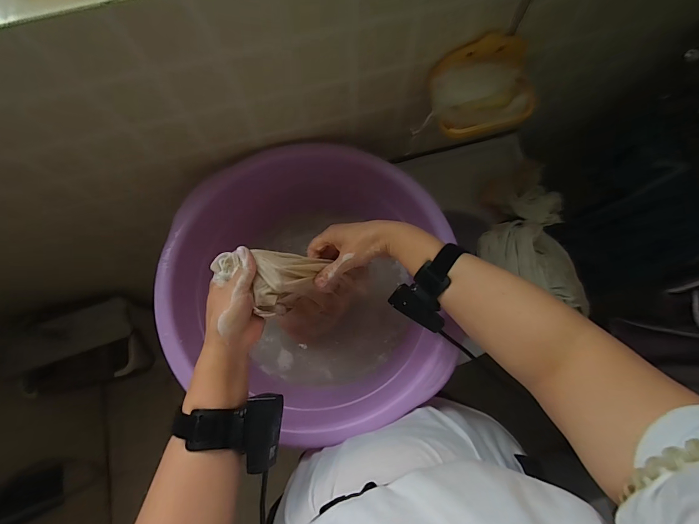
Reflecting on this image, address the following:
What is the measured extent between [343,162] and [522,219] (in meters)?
0.333

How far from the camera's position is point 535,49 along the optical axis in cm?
49.9

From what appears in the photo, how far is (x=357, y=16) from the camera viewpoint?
1.210 ft

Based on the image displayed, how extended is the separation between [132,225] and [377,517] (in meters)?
0.633

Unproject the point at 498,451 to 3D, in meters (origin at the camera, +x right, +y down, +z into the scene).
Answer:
(0.170, 0.215, 0.389)

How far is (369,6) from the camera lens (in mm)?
361

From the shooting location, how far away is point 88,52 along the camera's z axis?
0.341 m

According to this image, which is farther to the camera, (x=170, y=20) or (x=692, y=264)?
(x=692, y=264)

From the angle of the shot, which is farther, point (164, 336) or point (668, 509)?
point (164, 336)

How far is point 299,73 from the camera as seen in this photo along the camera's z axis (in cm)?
41.9

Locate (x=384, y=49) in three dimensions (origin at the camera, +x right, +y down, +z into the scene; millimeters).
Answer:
(43, -261, 418)

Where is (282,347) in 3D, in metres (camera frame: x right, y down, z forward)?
(-0.115, 0.147, 0.586)

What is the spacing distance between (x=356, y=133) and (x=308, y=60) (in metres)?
0.180

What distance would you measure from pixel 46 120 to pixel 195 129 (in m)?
0.164

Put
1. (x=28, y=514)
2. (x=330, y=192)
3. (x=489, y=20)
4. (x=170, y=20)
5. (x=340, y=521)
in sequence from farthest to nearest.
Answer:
(x=28, y=514), (x=330, y=192), (x=489, y=20), (x=170, y=20), (x=340, y=521)

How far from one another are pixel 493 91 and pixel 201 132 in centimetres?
40.7

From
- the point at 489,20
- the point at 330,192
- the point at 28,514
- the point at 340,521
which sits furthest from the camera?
the point at 28,514

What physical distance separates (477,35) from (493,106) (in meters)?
0.089

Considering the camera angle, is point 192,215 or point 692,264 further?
point 692,264

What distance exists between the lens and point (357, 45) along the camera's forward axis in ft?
1.318

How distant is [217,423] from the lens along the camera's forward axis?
0.335m

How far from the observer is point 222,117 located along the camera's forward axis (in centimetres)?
46.6

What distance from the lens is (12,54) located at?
0.325 m
